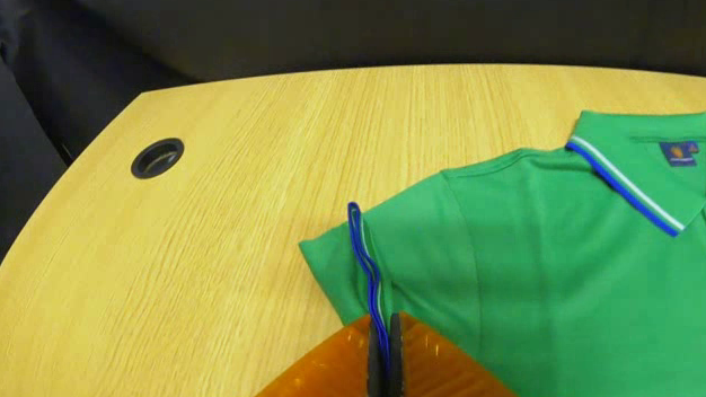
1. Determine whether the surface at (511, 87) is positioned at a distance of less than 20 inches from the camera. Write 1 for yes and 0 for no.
1
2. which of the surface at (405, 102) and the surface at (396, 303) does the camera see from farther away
the surface at (405, 102)
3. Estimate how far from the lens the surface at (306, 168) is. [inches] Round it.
9 inches
